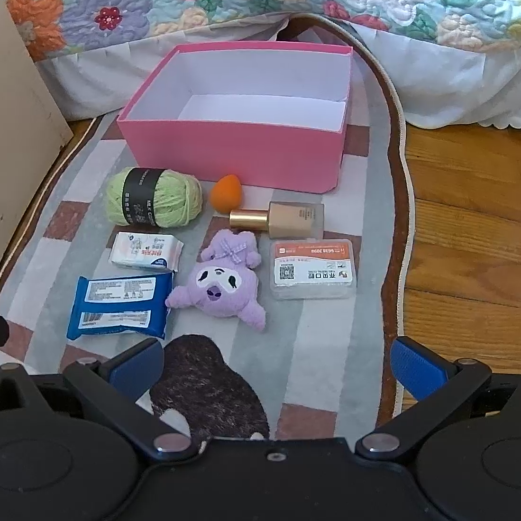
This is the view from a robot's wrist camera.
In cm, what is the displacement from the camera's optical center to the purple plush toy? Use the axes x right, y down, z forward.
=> (-5.4, 2.5, 35.1)
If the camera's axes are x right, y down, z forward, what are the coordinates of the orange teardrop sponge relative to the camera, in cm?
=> (-5.8, -7.7, 41.6)
